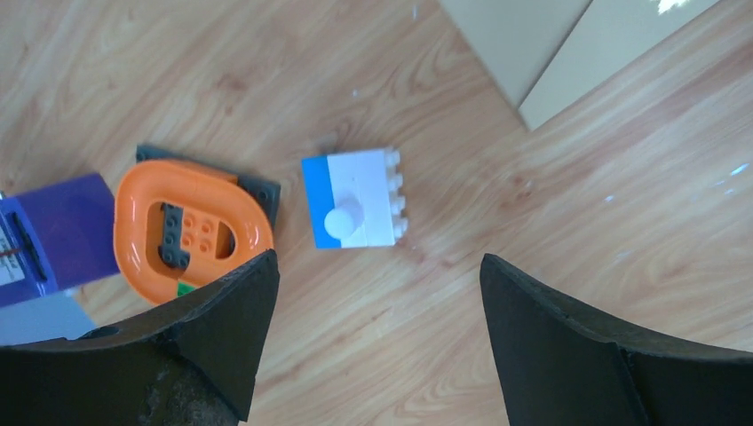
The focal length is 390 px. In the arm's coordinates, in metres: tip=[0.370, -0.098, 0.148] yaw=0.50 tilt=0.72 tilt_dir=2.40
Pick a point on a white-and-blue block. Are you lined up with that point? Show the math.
White-and-blue block: pixel (352, 179)
Where the gripper would land if it went straight down: (430, 203)
Error right in the picture ≈ -0.047 m
Error up in the picture ≈ 0.019 m
Picture right, in the arm's axes = (cos(yaw), sin(yaw)) = (cos(0.50), sin(0.50)) = (0.878, 0.479)
Picture up, in the arm's axes = (-sin(yaw), cos(yaw)) = (-0.479, 0.878)
Move = error right × picture right + error up × picture up = -0.047 × (0.878, 0.479) + 0.019 × (-0.479, 0.878) = (-0.050, -0.006) m
New position = tip + move = (0.370, -0.098) + (-0.050, -0.006) = (0.320, -0.104) m
Distance to move = √((-0.050)² + (-0.006)²) = 0.050 m
Lined up (within 0.02 m)? 0.050 ≥ 0.02, so no
